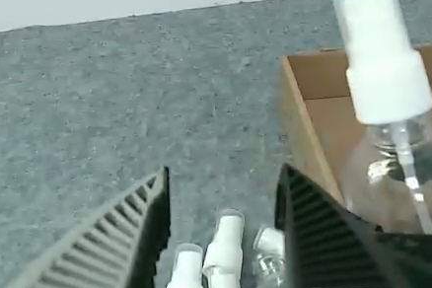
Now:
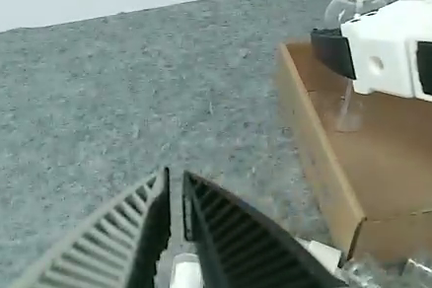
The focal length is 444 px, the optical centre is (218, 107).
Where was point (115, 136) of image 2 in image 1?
[125, 133]
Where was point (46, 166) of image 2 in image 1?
[61, 158]
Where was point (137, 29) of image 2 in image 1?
[147, 32]
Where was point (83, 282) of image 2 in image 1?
on the gripper
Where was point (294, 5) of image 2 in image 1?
[295, 17]
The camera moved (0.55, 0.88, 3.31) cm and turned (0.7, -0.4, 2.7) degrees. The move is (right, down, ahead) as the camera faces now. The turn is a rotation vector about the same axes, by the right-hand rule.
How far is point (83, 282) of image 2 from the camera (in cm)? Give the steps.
Same point in image 1: it moves with the camera, so can't triangulate
Depth by eye ≈ 8.3 cm
